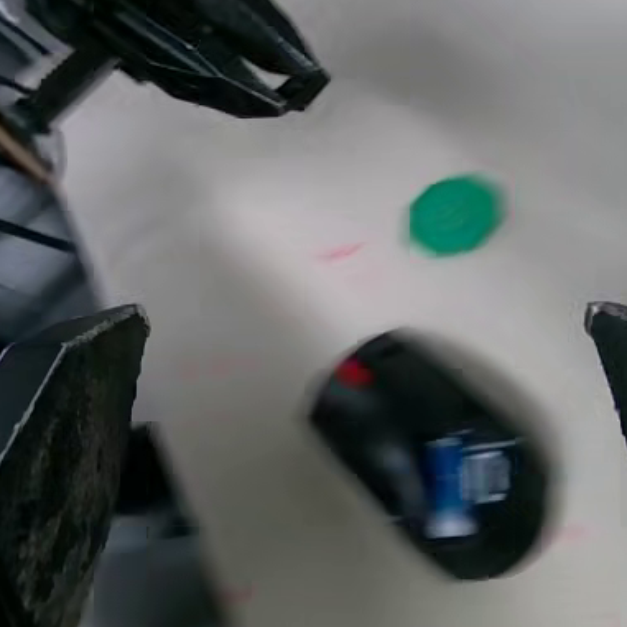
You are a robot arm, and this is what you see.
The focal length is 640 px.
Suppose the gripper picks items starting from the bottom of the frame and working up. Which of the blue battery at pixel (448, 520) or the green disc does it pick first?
the blue battery
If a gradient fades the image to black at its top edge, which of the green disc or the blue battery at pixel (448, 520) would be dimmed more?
the green disc
